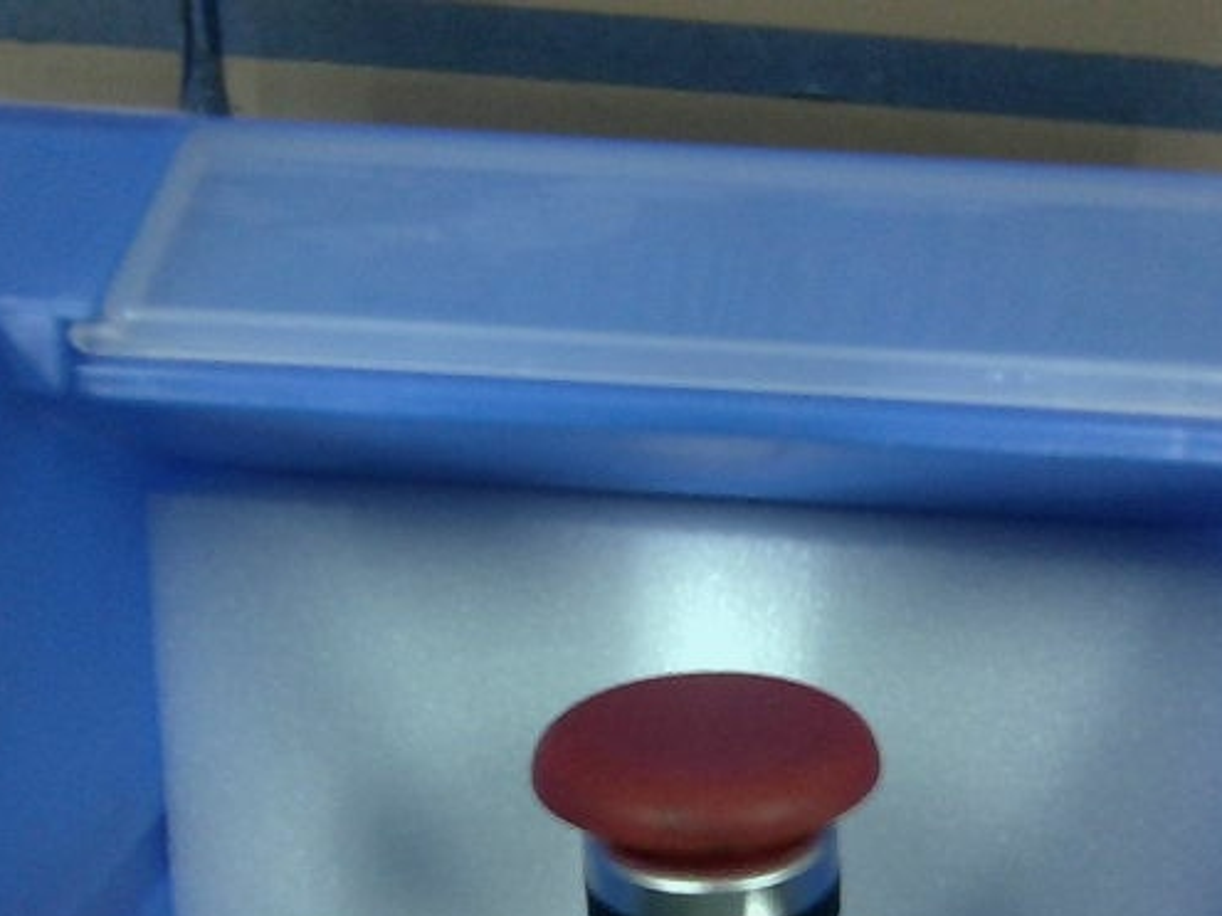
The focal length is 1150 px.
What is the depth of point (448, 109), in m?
0.182
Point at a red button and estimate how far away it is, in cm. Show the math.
Pixel: (694, 771)
Endpoints: (534, 772), (877, 772)
Size in pixels = 877 − 534 = 343 px
True size ≈ 4.1 cm
Distance from the camera = focal length × true size / size in pixels = 1150 × 4.1 / 343 = 13.7 cm
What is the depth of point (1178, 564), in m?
0.170
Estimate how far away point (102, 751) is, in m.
0.160
